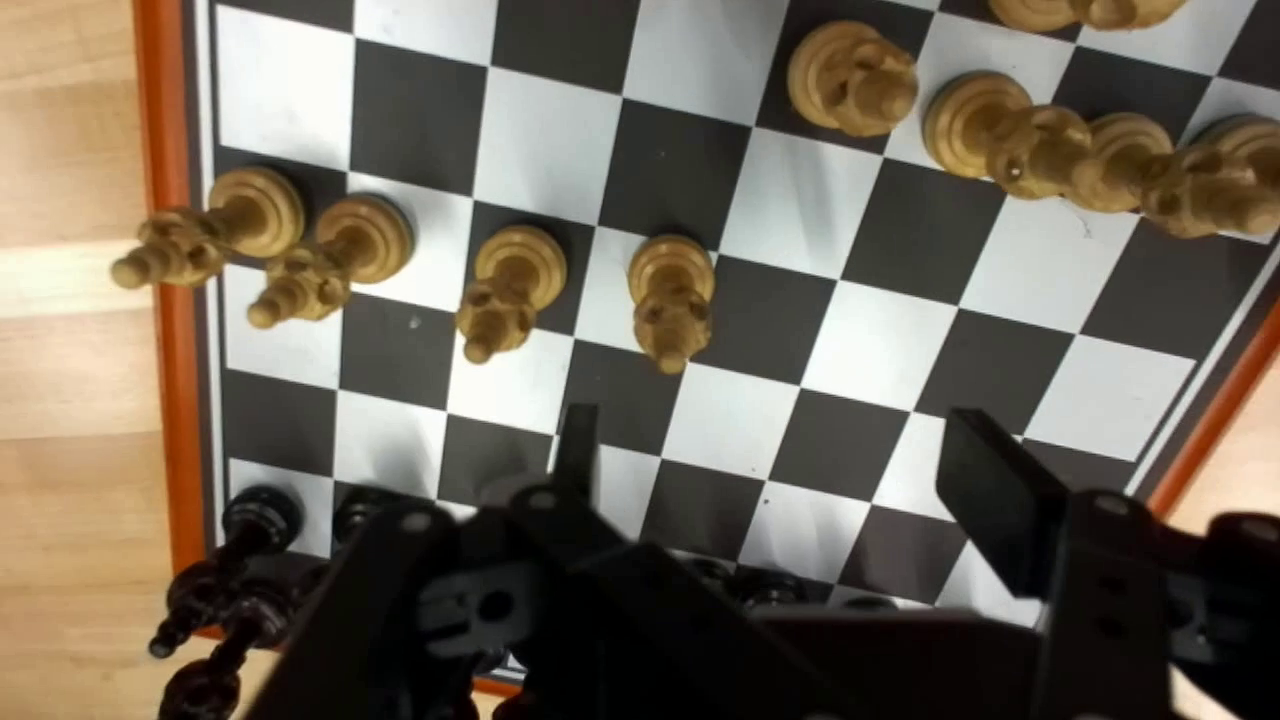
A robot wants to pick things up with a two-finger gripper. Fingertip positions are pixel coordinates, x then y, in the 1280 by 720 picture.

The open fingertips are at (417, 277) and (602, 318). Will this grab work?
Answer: Yes

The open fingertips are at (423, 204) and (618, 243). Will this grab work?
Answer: No

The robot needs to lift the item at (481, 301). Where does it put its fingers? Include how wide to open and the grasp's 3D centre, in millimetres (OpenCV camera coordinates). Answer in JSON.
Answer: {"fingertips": [[456, 241], [576, 319]], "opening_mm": 43, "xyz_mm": [-39, -25, 226]}

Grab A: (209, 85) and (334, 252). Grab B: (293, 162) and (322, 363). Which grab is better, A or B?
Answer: B

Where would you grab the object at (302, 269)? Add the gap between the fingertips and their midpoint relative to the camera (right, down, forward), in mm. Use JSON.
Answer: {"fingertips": [[253, 196], [392, 337]], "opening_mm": 51, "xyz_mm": [-88, -26, 204]}

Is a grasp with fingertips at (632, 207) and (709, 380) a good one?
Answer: Yes

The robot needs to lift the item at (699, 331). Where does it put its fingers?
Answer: [[604, 303], [743, 303]]

